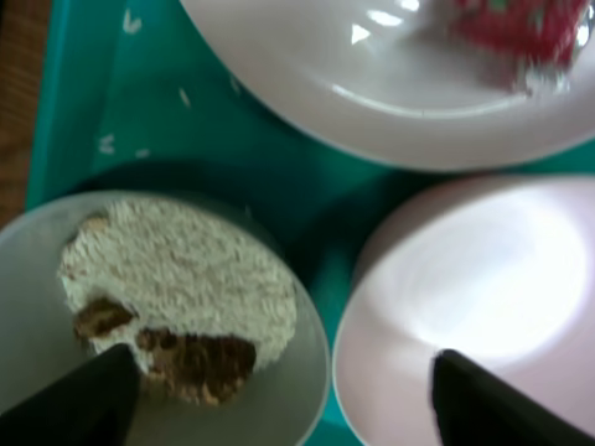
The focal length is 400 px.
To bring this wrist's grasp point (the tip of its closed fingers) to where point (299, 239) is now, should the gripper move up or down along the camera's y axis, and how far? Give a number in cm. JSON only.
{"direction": "up", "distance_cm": 2.7}

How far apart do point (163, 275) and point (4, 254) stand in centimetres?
5.1

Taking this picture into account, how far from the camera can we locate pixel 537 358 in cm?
17.3

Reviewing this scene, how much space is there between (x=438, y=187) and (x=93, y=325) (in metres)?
0.139

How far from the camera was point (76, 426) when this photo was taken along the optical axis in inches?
2.66

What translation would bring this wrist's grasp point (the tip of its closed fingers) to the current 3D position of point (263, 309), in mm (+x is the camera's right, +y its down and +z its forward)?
(-10, -1, 61)

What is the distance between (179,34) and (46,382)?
0.135 metres

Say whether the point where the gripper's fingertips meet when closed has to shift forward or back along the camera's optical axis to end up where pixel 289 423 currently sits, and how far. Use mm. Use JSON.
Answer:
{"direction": "forward", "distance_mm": 48}

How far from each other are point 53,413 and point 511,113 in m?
0.147

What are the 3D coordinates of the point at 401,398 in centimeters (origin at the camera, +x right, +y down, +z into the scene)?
(4.4, 7.4, 17.1)

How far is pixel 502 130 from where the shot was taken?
0.132 m

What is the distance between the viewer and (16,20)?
0.443 feet

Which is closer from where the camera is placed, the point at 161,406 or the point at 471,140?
the point at 471,140

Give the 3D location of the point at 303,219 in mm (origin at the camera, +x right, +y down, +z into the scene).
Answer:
(2, -1, 159)

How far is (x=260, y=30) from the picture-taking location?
0.131 m

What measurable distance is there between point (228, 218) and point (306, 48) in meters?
0.063

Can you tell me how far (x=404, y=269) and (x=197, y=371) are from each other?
0.089m

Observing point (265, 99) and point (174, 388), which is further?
point (174, 388)

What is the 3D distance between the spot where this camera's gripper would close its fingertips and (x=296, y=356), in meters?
0.061

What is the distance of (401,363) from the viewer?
0.172 m

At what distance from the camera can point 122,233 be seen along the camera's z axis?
0.151 meters

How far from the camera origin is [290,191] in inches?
6.10

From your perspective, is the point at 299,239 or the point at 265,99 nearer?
the point at 265,99

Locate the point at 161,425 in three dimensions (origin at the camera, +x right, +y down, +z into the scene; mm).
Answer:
(-53, 80, 156)

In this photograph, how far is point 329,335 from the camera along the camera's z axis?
0.178 m
